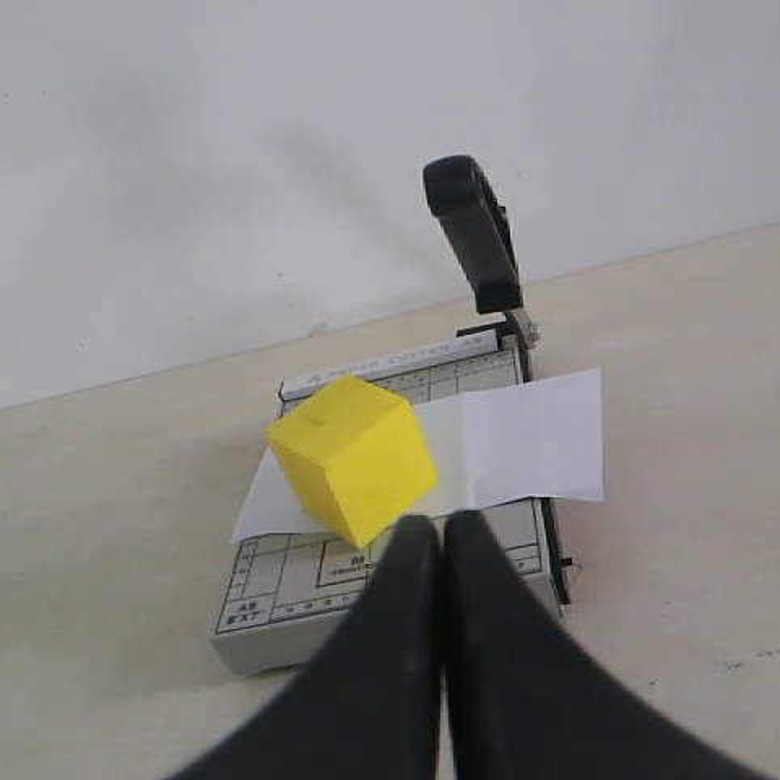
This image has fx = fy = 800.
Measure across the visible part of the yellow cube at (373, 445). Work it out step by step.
Physical size ~ 7.9 cm
Edges: (299, 498), (415, 417)
Size in pixels = sqrt((415 - 299)**2 + (498 - 417)**2) = 141 px
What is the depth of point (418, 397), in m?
0.532
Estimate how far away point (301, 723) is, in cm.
6.8
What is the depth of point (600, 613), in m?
0.397
